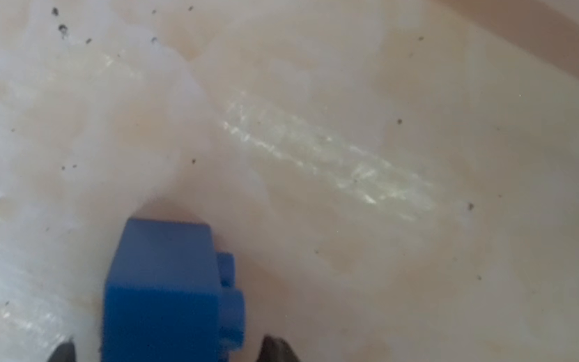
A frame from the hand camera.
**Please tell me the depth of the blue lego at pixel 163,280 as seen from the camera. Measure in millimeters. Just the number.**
78

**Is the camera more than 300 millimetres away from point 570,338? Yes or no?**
no

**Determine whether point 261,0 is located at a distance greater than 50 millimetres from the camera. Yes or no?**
yes

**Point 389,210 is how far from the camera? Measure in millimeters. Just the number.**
117

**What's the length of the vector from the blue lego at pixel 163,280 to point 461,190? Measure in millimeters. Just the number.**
72

